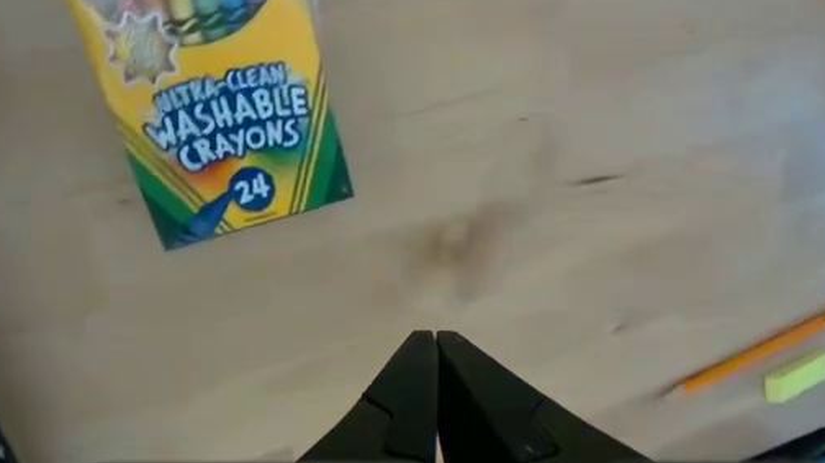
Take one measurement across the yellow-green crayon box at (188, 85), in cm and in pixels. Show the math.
Physical size ≈ 6.8 cm
Endpoints: (112, 108), (316, 49)
Apparent size = sqrt((316 - 112)^2 + (108 - 49)^2) = 212 px
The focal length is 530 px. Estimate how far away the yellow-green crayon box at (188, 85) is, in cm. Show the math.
Depth = focal length * physical size / apparent size = 530 * 6.8 / 212 = 17.0 cm
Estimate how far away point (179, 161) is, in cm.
17.5
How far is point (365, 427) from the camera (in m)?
0.066
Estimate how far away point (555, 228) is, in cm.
26.1
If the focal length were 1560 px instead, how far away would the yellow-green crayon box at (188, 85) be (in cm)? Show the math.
Depth = focal length * physical size / apparent size = 1560 * 6.8 / 212 = 50.0 cm
